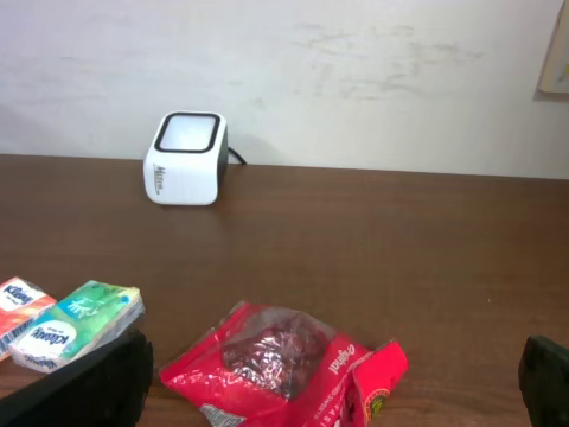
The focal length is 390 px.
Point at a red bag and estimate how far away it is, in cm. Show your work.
Location: (275, 373)
Edges: (170, 364), (407, 364)
Apparent size = 407 - 170 = 237 px
Real size ~ 16.5 cm
Distance from the camera = focal length * real size / apparent size = 390 * 16.5 / 237 = 27.2 cm
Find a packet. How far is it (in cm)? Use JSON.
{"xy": [89, 319], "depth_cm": 28.3}
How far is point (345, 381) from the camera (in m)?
0.241
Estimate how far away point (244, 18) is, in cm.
52.3
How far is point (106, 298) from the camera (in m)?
0.303
